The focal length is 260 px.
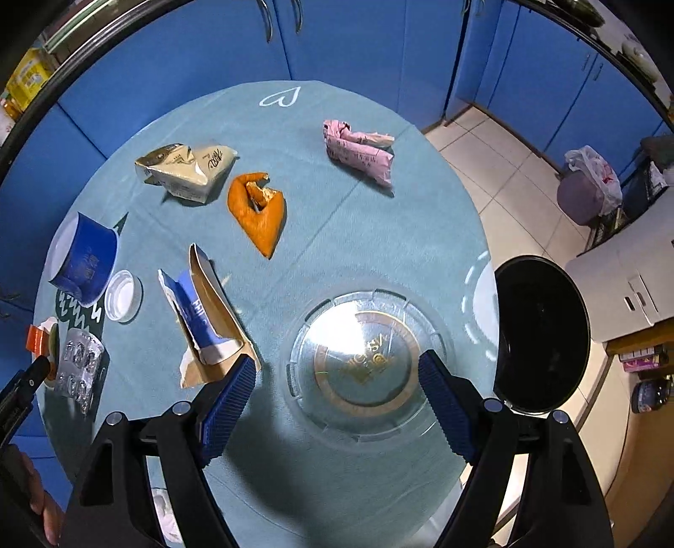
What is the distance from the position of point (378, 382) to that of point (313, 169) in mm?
151

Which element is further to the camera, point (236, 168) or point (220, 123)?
point (220, 123)

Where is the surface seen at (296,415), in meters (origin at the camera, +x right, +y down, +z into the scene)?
(-0.022, 0.070, 0.127)

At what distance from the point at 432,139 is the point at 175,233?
1134 millimetres

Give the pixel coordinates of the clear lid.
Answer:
(362, 362)

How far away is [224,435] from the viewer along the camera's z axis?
0.075m

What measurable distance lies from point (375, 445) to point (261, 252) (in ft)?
0.429

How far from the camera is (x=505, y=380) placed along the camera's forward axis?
17.20 inches

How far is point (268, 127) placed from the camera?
20.3 centimetres

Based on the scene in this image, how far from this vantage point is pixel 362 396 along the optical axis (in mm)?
127

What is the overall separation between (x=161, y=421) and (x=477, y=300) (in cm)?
16.3

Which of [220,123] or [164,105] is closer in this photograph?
[220,123]

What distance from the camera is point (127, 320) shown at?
0.150 meters

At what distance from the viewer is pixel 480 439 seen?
0.059m

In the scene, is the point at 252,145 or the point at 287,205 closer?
the point at 287,205

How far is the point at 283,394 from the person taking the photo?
0.430ft

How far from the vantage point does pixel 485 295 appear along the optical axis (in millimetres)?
138

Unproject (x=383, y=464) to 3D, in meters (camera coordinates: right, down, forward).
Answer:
(0.025, 0.096, 0.114)
